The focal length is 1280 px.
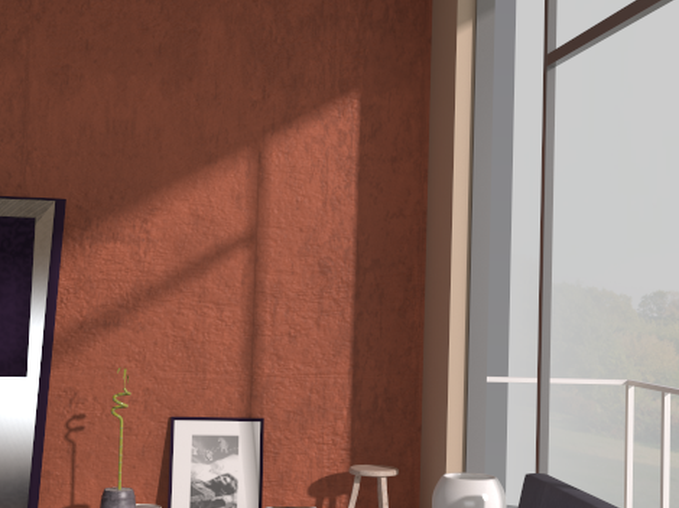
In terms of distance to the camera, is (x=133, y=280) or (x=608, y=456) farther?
(x=608, y=456)

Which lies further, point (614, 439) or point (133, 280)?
point (614, 439)

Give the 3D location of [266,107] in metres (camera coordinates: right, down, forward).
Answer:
(-0.37, -0.74, 6.48)

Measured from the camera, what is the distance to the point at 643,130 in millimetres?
22972

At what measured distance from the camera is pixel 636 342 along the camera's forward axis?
75.1 ft

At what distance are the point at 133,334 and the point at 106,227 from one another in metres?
0.55

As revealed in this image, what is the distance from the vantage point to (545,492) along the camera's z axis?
3.42 meters

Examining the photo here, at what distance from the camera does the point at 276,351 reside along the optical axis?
6.45m

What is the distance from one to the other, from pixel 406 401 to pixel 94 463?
5.18ft

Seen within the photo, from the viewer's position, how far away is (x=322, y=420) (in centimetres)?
648

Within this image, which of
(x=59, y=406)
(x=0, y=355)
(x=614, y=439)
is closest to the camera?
(x=0, y=355)

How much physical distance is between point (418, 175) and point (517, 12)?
18.5 meters

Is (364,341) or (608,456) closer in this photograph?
(364,341)

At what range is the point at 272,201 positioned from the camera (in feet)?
21.2

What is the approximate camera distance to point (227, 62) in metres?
6.46

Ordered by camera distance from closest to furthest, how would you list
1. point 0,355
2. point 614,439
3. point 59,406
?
1. point 0,355
2. point 59,406
3. point 614,439

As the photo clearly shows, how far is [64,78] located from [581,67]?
18.4 meters

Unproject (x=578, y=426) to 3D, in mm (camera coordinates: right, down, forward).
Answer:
(4339, 3129, 23380)

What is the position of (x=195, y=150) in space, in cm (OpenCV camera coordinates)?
(-72, -52, 642)

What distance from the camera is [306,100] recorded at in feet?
21.4

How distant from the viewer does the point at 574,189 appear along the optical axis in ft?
77.5

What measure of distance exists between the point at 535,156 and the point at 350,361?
59.3 feet

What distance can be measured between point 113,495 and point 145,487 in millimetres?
427
